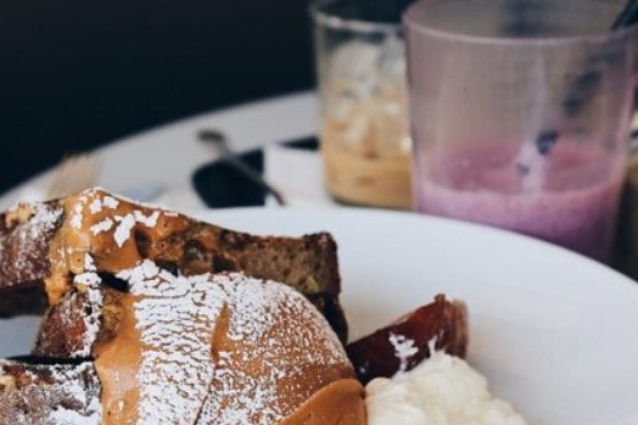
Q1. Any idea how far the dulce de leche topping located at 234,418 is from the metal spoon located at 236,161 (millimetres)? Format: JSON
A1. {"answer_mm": 300}

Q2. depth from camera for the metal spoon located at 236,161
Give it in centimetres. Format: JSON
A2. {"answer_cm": 75.7}

